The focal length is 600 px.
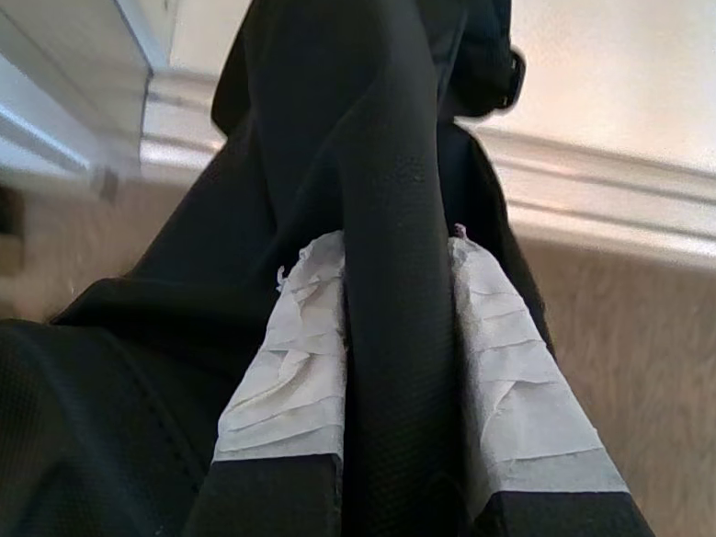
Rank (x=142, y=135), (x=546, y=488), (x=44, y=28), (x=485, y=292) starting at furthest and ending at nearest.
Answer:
(x=142, y=135) > (x=44, y=28) > (x=485, y=292) > (x=546, y=488)

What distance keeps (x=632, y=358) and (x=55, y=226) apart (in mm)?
695

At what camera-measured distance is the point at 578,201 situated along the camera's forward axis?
0.67 metres

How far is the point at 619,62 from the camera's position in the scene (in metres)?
0.67

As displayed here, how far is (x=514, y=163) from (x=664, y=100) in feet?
0.63

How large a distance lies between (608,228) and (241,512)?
676 millimetres

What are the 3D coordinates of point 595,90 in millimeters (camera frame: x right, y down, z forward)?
(259, -194, 668)

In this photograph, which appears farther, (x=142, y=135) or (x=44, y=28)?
(x=142, y=135)

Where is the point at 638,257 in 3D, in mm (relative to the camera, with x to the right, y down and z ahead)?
(347, -14, 754)

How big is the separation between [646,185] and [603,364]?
0.22m

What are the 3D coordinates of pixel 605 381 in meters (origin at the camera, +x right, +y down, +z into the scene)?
(0.306, 0.140, 0.747)

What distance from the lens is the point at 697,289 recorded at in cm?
77.1

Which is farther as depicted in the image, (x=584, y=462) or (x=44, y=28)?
(x=44, y=28)

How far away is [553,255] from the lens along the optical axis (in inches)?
28.95

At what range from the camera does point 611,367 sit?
0.75 metres

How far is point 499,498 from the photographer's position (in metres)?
0.08

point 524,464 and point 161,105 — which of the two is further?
point 161,105

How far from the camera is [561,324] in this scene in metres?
0.74

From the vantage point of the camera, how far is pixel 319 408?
3.55 inches

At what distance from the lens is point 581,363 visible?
2.425 feet

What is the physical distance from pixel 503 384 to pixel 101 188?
0.58 metres

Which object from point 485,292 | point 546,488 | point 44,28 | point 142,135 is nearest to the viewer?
point 546,488

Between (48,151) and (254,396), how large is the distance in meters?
0.46
